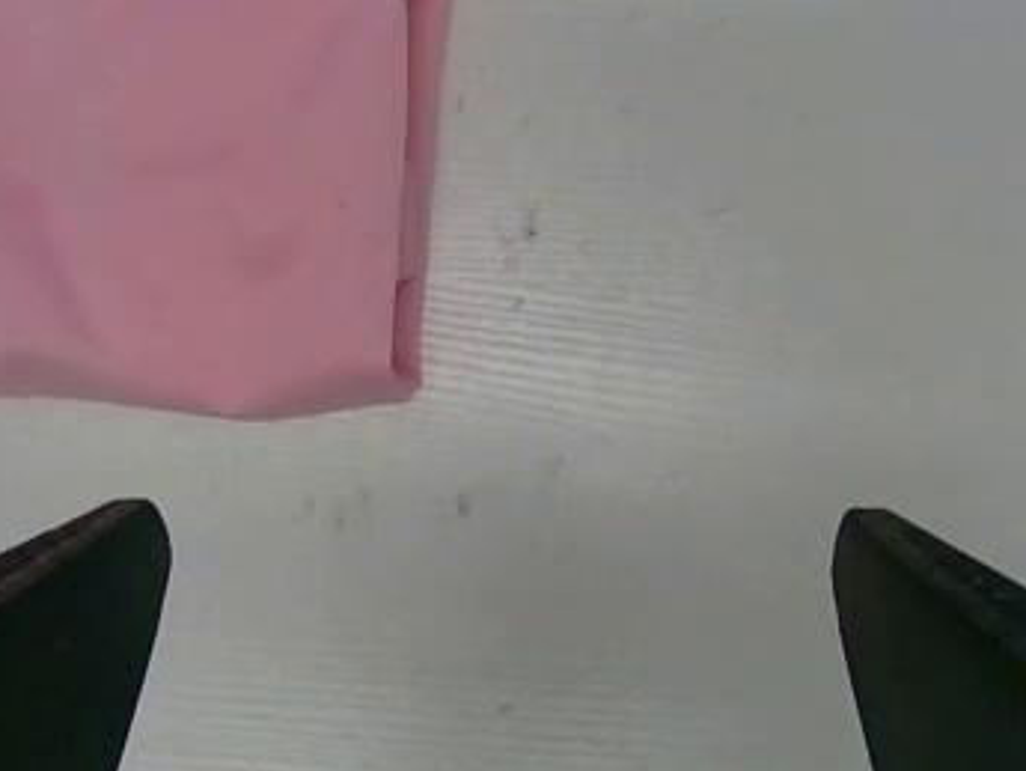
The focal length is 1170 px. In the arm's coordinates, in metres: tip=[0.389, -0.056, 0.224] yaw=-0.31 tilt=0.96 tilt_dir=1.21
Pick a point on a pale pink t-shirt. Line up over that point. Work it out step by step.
Pale pink t-shirt: at (22, 61)
Going straight down, the gripper lands at: (478, 497)
Offset right in the image ≈ -0.132 m
Offset up in the image ≈ 0.125 m
Image right, in the arm's axes = (cos(yaw), sin(yaw)) = (cos(-0.31), sin(-0.31)) = (0.952, -0.305)
Image up, in the arm's axes = (-sin(yaw), cos(yaw)) = (0.305, 0.952)
Move = offset right × image right + offset up × image up = -0.132 × (0.952, -0.305) + 0.125 × (0.305, 0.952) = (-0.088, 0.159) m
Goal = tip + move = (0.389, -0.056) + (-0.088, 0.159) = (0.301, 0.103) m
Distance to move = √((-0.088)² + 0.159²) = 0.182 m
Lined up before the move (within 0.02 m)? 0.182 ≥ 0.02, so no
